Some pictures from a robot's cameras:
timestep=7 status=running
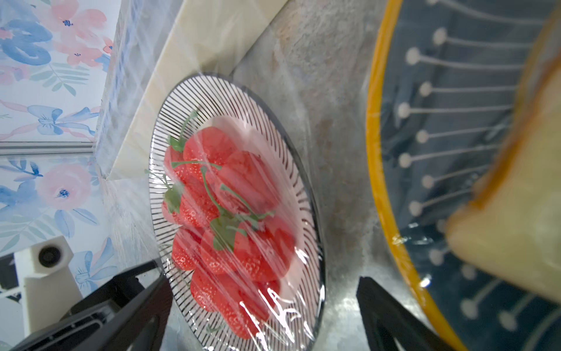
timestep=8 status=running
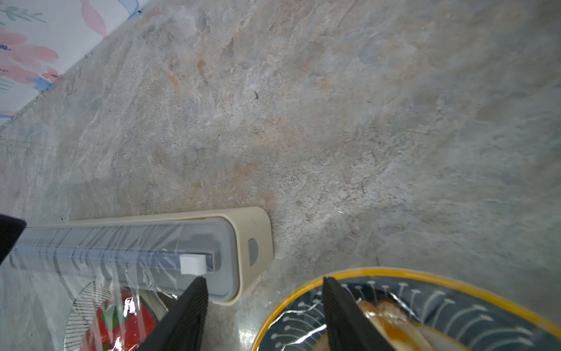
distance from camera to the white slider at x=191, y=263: 13.2 cm.
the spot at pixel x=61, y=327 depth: 31.4 cm.
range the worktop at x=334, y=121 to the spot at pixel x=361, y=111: 2.1 cm.
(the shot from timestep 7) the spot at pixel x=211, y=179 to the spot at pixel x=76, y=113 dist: 64.5 cm.
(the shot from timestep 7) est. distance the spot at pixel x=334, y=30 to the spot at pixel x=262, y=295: 15.8 cm.
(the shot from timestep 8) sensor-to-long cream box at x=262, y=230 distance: 16.1 cm.
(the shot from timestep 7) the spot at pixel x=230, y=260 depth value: 13.5 cm.
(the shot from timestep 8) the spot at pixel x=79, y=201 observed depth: 31.3 cm.
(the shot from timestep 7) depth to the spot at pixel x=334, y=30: 11.6 cm.
